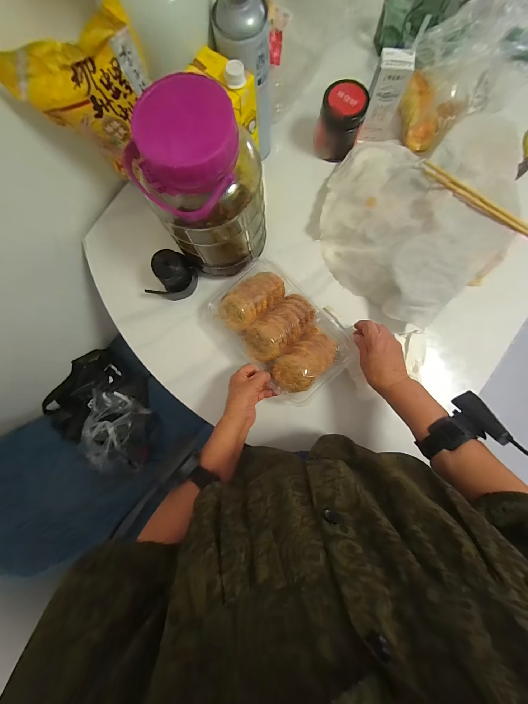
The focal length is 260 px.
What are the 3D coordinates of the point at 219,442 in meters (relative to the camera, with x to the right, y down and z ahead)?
(-0.065, 0.132, 0.383)

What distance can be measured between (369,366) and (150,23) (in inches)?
22.05

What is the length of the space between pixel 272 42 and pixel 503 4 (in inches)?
14.08

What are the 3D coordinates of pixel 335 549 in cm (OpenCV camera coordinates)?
(5.1, 14.2, 18.9)

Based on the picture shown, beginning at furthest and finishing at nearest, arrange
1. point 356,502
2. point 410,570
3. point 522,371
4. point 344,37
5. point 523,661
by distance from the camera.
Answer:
point 522,371
point 344,37
point 356,502
point 410,570
point 523,661

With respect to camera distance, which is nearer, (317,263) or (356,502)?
(356,502)

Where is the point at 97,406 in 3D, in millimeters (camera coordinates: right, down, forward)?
(-488, 159, 770)

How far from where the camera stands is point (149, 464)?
2.565 ft

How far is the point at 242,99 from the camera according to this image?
0.375 m

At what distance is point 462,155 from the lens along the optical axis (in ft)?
1.561

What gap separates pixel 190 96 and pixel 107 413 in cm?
75.1

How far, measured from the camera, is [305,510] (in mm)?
226

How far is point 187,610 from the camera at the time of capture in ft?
0.534

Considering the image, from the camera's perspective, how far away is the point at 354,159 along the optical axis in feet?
1.713

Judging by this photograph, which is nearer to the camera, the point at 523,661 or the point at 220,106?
the point at 523,661

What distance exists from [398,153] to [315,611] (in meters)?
0.690

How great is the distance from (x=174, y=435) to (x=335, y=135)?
89.1cm

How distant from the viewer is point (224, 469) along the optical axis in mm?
376

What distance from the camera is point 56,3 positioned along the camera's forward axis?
36.3cm

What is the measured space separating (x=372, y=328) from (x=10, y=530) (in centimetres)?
77.3

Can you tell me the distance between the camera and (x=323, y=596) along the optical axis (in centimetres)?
15.8

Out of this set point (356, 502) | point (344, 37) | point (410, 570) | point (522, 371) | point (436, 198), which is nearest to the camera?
point (410, 570)

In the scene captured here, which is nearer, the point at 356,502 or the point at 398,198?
the point at 356,502
